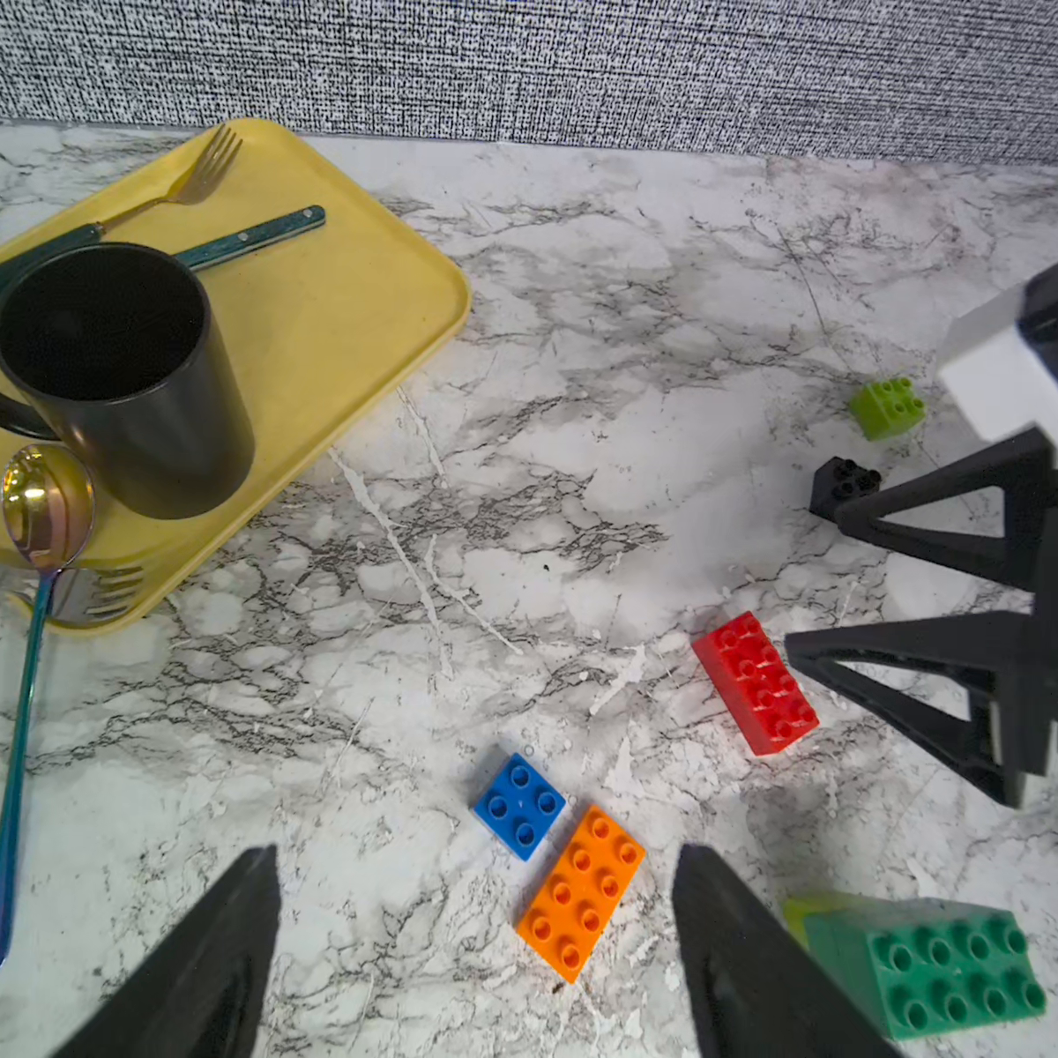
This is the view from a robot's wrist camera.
Would it be wrong to say the loose lime brick seen at (888, 407) is in the right half of the picture? no
If objects in the photo were listed from top to bottom, which of the loose lime brick seen at (888, 407) or the orange brick seen at (584, 888) would come earlier? the loose lime brick
